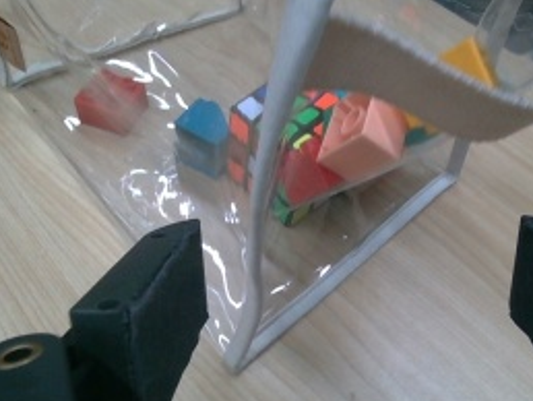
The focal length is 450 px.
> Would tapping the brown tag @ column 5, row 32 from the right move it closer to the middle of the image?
No.
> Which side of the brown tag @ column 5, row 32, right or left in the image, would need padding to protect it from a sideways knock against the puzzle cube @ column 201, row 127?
Right.
